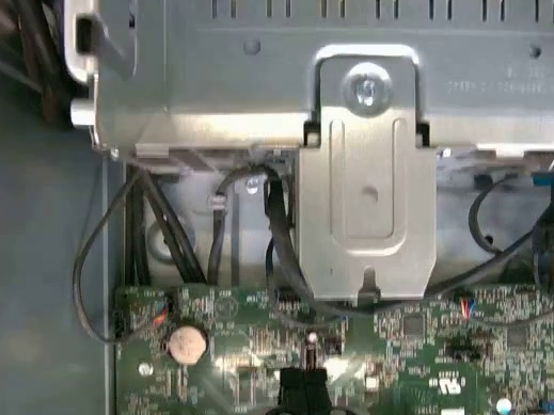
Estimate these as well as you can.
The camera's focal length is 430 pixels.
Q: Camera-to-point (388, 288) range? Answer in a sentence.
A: Relative to the camera, point (388, 288) sits at a depth of 0.147 meters.
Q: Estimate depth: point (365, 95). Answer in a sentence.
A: Looking through the camera, point (365, 95) is about 0.149 meters away.
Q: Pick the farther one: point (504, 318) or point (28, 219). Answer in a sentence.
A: Of the pair point (504, 318) and point (28, 219), the one farther out is point (504, 318).
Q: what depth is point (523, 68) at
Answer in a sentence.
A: Looking through the camera, point (523, 68) is about 0.150 meters away.
